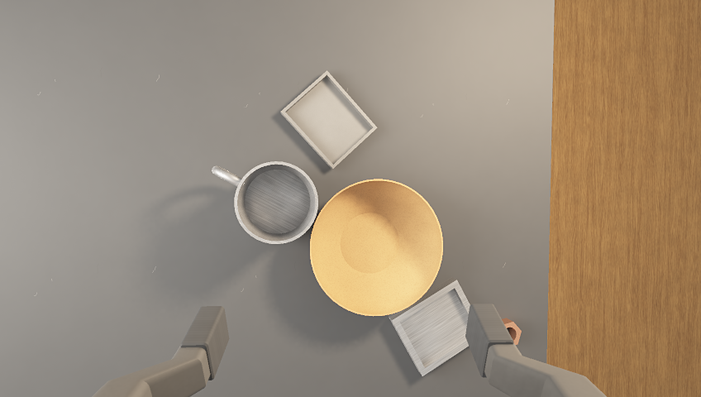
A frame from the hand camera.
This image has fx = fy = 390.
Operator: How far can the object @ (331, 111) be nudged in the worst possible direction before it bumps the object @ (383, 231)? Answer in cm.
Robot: 3.6
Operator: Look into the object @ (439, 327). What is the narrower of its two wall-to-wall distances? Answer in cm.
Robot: 7.0
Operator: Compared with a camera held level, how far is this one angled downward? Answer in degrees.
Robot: 80
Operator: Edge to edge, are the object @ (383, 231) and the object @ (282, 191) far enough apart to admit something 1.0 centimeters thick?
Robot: No
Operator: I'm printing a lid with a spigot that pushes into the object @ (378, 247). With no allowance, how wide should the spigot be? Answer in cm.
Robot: 16.0
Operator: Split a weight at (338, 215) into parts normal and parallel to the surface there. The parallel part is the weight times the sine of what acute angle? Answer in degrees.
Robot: 32
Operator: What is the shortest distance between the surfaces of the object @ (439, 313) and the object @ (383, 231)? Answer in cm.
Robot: 2.5
